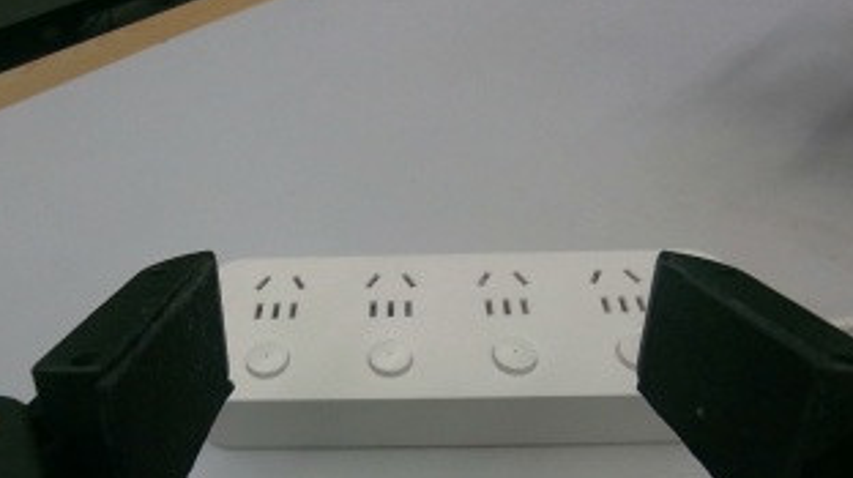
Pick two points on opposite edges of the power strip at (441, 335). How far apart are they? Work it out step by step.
Actual size ≈ 7.2 cm
Edge pixels: (440, 257), (444, 443)
Apparent size = √((444 - 440)² + (443 - 257)²) = 186 px
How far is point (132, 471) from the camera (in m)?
0.075
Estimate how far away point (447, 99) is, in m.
0.379
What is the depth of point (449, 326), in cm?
21.2
